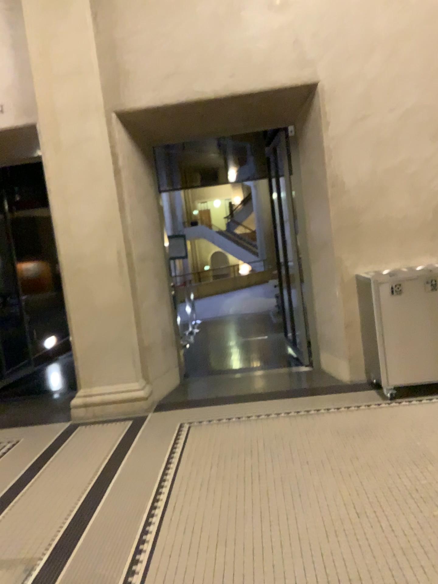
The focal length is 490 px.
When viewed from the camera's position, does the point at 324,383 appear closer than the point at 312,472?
No

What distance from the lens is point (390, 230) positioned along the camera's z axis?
441 cm

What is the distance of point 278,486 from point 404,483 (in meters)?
0.69

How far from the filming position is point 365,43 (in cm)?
427

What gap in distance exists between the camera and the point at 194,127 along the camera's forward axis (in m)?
4.78

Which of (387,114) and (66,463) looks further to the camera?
(387,114)

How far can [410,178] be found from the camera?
4344 millimetres

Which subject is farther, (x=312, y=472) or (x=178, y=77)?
(x=178, y=77)

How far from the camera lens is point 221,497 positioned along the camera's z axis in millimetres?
2775

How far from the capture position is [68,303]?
442 centimetres

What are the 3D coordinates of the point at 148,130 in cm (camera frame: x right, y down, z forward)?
(-68, -151, 473)

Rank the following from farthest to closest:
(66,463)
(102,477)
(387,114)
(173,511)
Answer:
(387,114) → (66,463) → (102,477) → (173,511)

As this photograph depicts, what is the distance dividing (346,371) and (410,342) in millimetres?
914

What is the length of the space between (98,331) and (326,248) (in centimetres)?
226

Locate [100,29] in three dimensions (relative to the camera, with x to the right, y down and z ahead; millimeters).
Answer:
(-1053, -2292, 4371)

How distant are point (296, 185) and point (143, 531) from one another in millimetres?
3562

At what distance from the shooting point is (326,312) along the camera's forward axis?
4855 mm

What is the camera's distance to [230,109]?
14.8 feet

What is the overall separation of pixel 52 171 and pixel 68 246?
701mm

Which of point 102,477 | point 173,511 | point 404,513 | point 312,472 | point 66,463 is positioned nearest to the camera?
point 404,513

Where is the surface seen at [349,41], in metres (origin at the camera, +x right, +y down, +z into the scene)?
(1.15, -2.14, 4.27)

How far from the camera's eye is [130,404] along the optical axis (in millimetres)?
4484

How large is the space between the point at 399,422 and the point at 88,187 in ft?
10.5
